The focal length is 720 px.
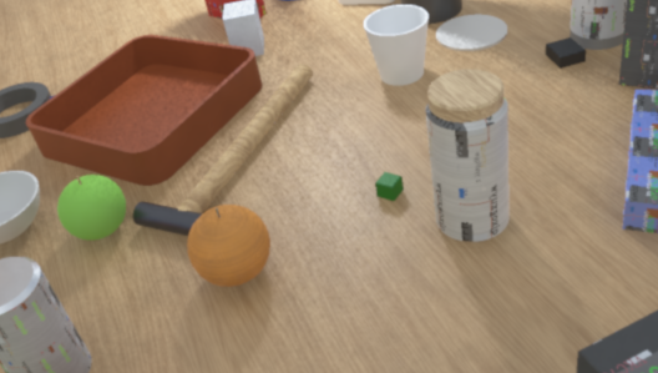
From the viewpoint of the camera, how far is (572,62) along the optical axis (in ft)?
2.90

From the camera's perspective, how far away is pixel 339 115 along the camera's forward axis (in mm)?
886

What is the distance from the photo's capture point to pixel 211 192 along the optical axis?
2.552ft

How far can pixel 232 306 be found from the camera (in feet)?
2.19

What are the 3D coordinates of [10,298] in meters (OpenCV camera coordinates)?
(-0.246, 0.087, 0.545)

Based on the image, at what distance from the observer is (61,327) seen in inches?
23.21

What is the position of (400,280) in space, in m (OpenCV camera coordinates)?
(0.065, 0.085, 0.661)

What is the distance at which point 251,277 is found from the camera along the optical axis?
0.67 m

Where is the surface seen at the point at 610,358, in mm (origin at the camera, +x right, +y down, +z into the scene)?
(135, 83, 353)

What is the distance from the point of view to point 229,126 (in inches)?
35.72

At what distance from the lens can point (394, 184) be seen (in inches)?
28.97

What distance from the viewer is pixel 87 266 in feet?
2.44
